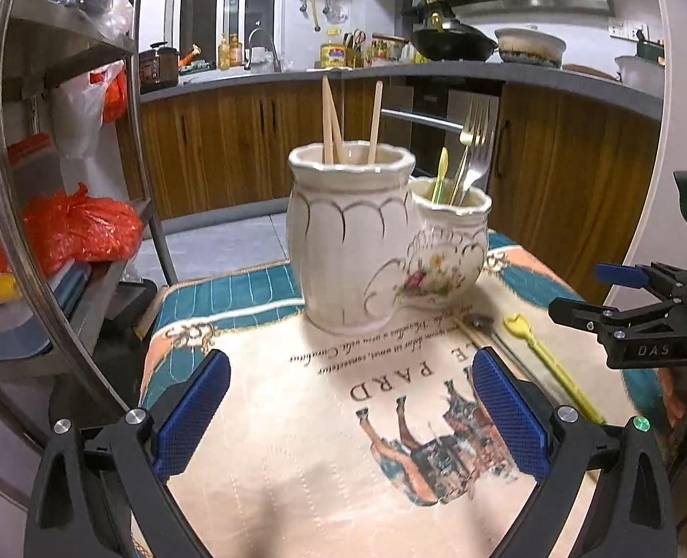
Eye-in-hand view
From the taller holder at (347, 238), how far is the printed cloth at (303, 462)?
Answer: Roughly 13.6 centimetres in a straight line.
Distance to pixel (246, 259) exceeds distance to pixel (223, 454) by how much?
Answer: 114.1 centimetres, approximately.
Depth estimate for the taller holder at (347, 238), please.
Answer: Close to 17.9 centimetres.
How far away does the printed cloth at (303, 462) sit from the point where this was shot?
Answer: 15.0 centimetres or so.
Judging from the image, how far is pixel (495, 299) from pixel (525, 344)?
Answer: Best guess: 6.4 centimetres.
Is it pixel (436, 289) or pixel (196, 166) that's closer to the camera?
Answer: The closer one is pixel (436, 289).
